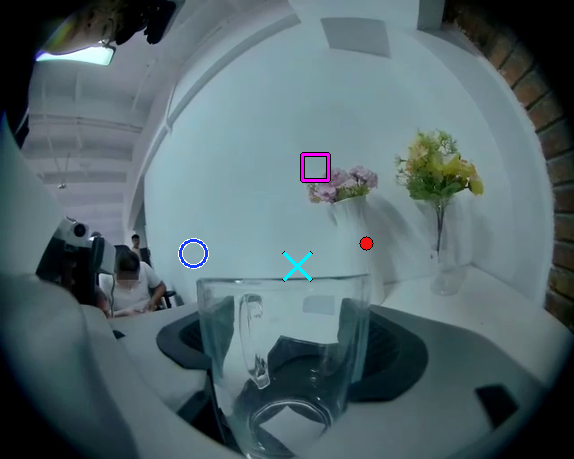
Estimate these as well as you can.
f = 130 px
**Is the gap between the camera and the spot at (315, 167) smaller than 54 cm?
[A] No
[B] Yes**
B

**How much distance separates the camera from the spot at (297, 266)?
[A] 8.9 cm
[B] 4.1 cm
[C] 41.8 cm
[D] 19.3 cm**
C

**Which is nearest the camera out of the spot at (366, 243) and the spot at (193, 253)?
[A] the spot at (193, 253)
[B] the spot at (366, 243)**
B

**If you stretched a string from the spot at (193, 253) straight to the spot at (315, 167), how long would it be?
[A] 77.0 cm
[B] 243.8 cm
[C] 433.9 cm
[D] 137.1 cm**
A

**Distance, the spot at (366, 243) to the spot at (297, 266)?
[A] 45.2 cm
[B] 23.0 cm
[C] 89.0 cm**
B

